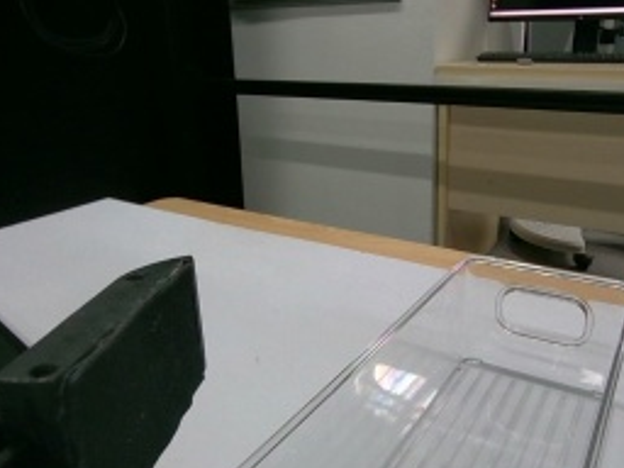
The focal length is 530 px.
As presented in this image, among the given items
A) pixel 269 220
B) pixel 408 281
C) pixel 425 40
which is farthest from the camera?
pixel 425 40

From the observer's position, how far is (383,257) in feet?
1.66

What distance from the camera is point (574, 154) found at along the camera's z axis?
1.32m

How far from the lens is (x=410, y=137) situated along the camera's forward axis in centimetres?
156.9

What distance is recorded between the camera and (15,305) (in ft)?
1.53

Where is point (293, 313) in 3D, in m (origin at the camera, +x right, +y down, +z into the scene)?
(-0.013, 0.062, 0.416)

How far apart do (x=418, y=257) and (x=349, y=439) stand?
343 mm

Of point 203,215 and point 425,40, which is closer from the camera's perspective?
point 203,215

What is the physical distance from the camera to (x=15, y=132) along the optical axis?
1486 mm

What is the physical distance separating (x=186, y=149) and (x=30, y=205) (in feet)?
1.46

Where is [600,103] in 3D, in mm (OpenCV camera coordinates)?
(567, -258, 977)

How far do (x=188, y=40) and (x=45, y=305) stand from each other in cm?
135.0

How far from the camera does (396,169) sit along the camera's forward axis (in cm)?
162.8

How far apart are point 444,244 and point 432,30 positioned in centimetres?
63.2

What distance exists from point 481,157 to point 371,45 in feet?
1.50

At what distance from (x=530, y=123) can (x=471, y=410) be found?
1.25 meters

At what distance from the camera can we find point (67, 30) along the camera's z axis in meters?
1.54

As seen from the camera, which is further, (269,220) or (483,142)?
(483,142)

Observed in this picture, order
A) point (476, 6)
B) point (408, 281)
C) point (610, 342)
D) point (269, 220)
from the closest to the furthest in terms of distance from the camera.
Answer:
point (610, 342), point (408, 281), point (269, 220), point (476, 6)

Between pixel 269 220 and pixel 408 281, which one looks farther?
pixel 269 220

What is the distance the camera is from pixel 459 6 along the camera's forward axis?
5.026 feet

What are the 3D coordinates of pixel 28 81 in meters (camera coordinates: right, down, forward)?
(-0.726, -0.394, 1.491)

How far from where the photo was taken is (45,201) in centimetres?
156.6
